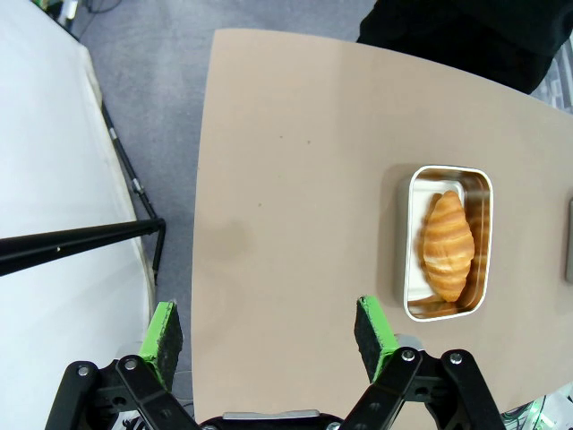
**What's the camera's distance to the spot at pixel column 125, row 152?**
Roughly 129.0 centimeters from the viewpoint.

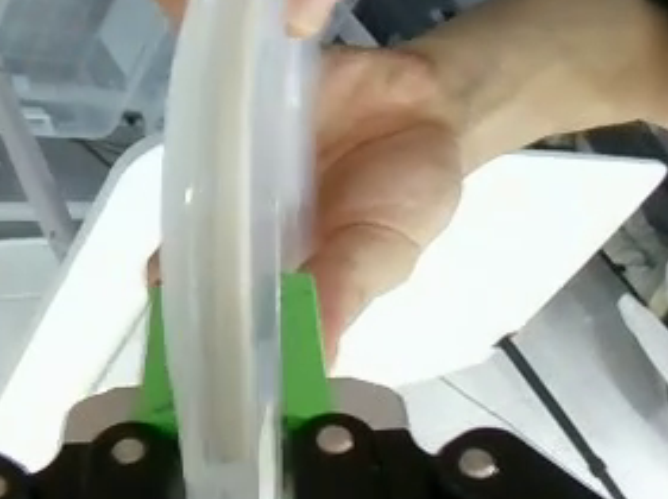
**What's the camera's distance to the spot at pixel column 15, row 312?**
Roughly 190.1 centimeters from the viewpoint.

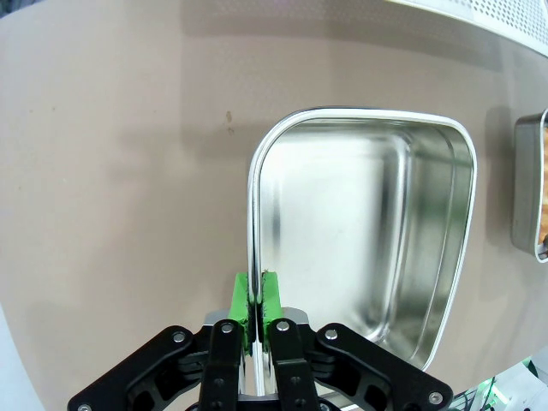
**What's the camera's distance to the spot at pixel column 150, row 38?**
Roughly 26.8 centimeters from the viewpoint.

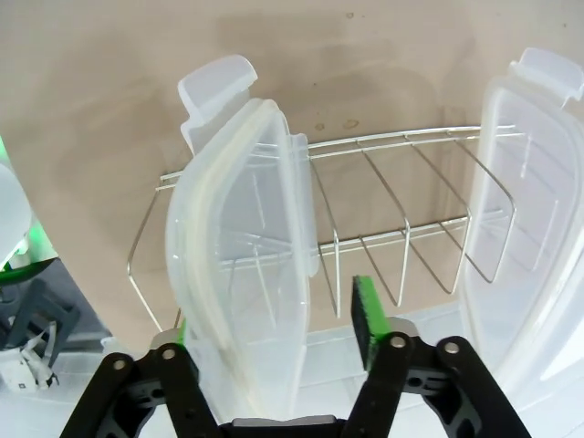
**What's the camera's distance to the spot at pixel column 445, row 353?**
Roughly 9.2 centimeters from the viewpoint.

